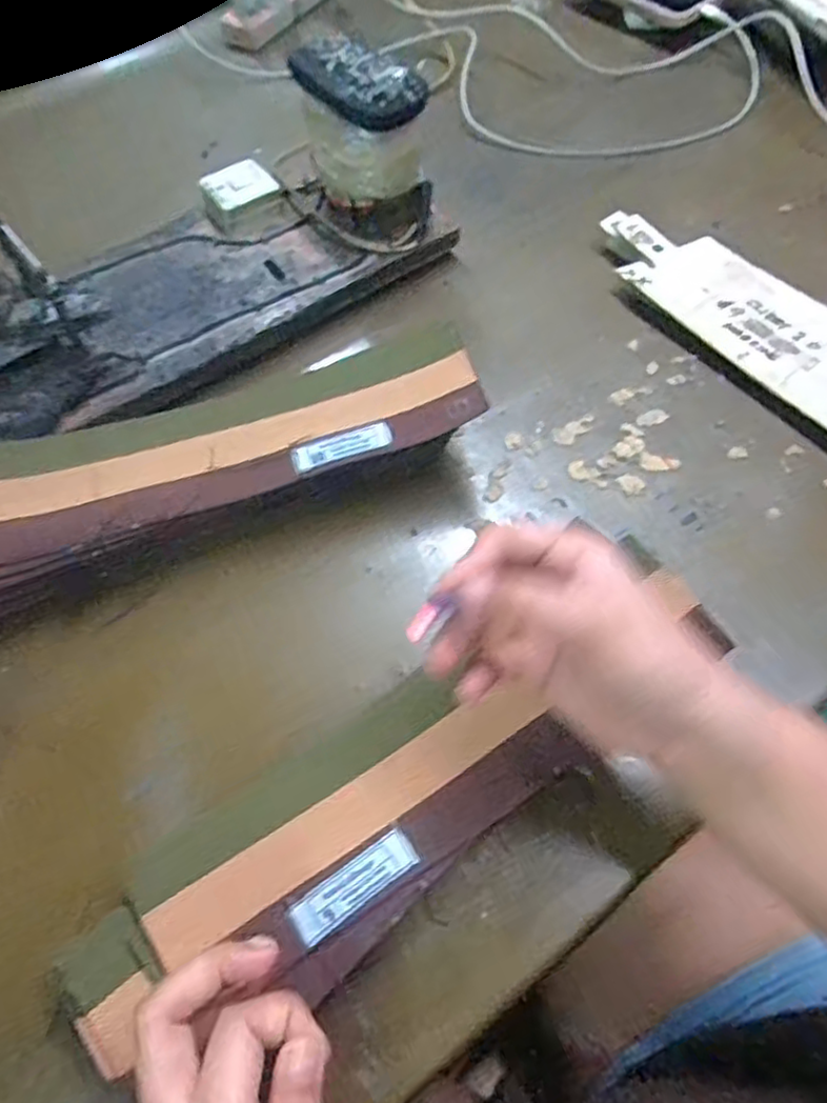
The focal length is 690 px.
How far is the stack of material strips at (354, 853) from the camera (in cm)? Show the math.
Edges: (76, 1037), (555, 716)
Physical size ≈ 26.7 cm
Size in the image = √((555 − 76)² + (1037 − 716)²) = 577 px
Depth = focal length × physical size / size in the image = 690 × 26.7 / 577 = 31.9 cm
